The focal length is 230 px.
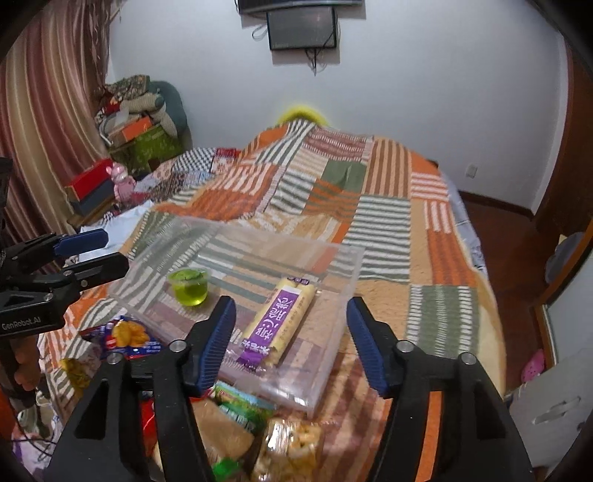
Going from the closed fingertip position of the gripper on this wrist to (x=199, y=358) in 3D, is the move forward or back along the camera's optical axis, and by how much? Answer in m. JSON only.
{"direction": "back", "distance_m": 0.063}

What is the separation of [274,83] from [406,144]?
0.956 metres

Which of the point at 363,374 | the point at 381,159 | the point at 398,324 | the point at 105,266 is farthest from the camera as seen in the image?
the point at 381,159

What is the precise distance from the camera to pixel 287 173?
1.750 feet

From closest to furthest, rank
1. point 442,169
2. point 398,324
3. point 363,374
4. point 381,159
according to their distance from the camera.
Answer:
point 363,374
point 398,324
point 381,159
point 442,169

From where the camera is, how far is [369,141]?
0.650m

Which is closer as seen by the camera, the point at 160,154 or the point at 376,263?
the point at 376,263

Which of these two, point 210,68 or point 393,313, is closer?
point 393,313

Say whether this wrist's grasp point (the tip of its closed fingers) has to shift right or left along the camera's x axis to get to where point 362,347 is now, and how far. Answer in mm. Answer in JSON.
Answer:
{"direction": "right", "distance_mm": 28}

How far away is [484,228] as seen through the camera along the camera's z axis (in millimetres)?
1171

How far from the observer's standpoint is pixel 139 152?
3.967 ft

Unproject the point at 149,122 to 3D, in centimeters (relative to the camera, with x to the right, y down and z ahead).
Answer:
(-100.7, -89.0, 124.0)

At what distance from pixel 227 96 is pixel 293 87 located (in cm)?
47.0

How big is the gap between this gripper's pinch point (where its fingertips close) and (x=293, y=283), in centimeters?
13.1

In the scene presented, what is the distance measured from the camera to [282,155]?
0.564m

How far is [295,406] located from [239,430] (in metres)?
0.061

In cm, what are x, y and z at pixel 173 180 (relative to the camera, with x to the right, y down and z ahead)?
(-55.3, -31.4, 95.6)

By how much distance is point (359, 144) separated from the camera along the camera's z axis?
64.0 cm

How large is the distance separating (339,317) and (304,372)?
2.77 inches

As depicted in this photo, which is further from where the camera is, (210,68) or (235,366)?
(210,68)

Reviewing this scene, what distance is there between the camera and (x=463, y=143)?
1.126 metres

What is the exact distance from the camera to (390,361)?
65mm

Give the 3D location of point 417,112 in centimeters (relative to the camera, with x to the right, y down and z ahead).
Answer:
(80.7, -84.8, 110.7)

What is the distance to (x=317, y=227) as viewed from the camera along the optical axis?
448mm

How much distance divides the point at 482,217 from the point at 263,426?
1.867 m

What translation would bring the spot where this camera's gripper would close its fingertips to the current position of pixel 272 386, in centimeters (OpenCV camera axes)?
(-1.8, 9.6, 5.8)

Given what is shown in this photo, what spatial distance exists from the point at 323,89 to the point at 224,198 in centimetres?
114.6
